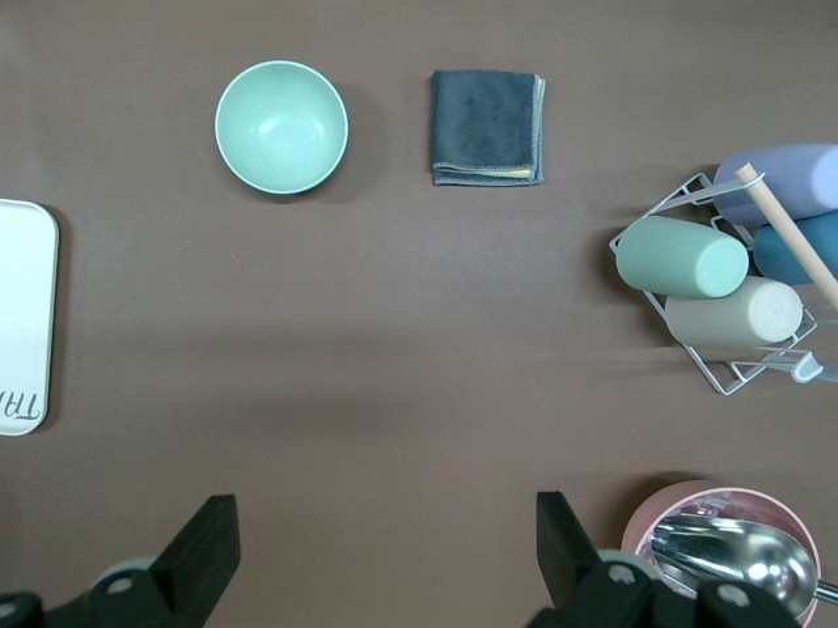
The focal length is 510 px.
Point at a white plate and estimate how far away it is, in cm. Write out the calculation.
Position in the image: (28, 225)
Opposite edges: (29, 203), (29, 431)
Apparent span = 431 - 203 = 228 px
True span ~ 25.9 cm
Distance = focal length * true span / apparent span = 510 * 25.9 / 228 = 57.9 cm
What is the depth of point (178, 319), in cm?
57.6
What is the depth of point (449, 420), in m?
0.59
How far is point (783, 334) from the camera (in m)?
0.43
